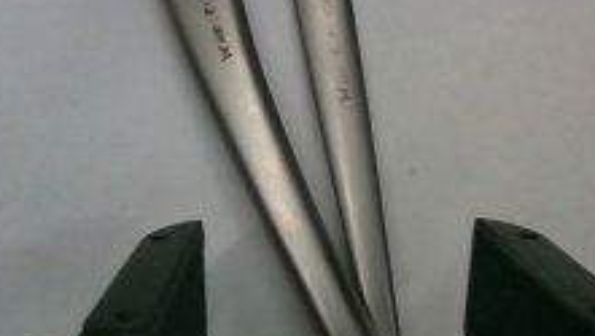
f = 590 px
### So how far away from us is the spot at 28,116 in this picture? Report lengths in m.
about 0.125m

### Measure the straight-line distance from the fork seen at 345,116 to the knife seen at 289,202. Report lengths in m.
about 0.025m

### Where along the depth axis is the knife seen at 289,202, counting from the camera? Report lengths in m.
about 0.122m

